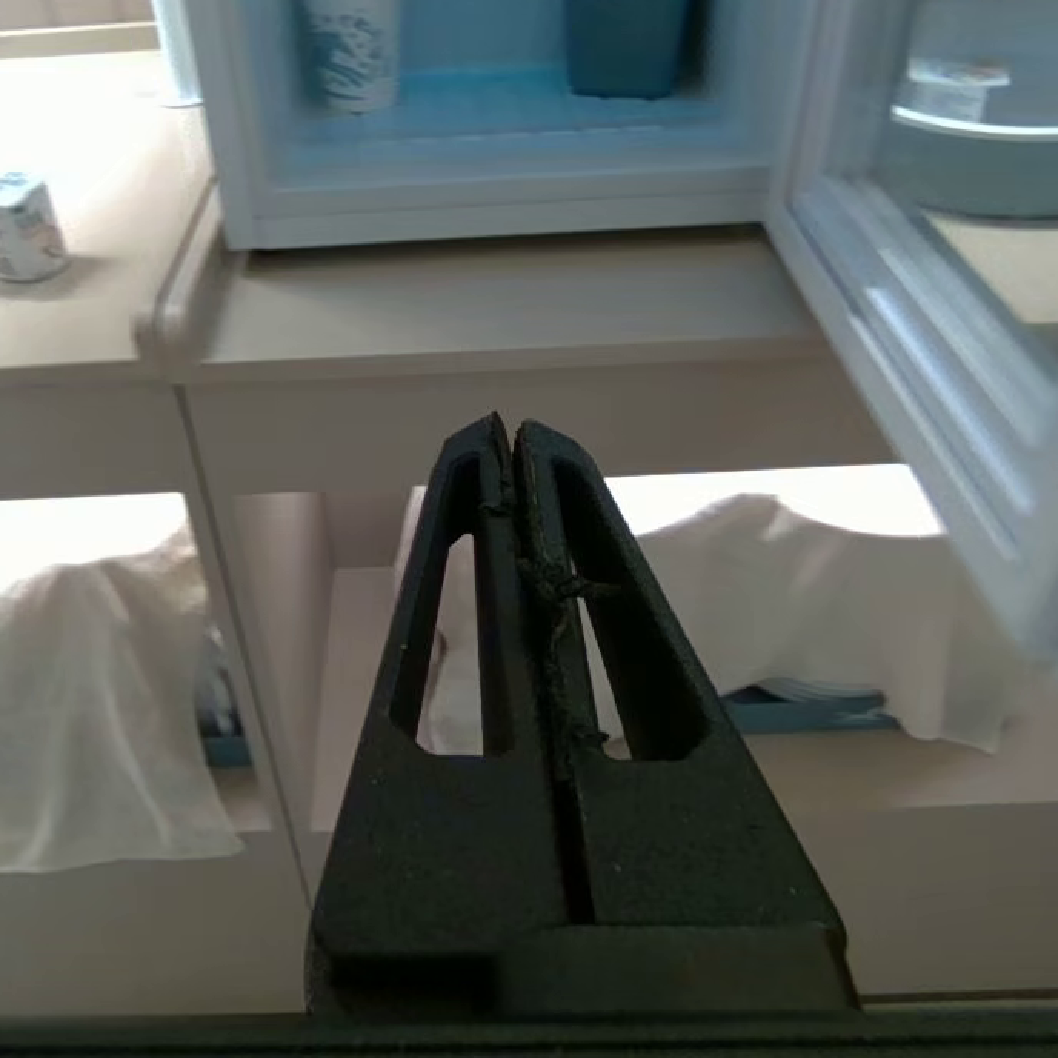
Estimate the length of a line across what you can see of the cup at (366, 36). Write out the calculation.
True size ≈ 6.2 cm
Opposite edges: (309, 36), (399, 36)
Apparent size = 399 − 309 = 90 px
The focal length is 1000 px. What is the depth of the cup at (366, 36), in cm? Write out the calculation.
Distance = focal length × true size / apparent size = 1000 × 6.2 / 90 = 68.9 cm
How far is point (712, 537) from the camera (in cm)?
83.6
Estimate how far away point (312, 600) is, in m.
0.967
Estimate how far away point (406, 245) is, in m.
0.662
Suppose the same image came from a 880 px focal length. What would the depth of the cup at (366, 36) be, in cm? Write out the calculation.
Distance = focal length × true size / apparent size = 880 × 6.2 / 90 = 60.6 cm
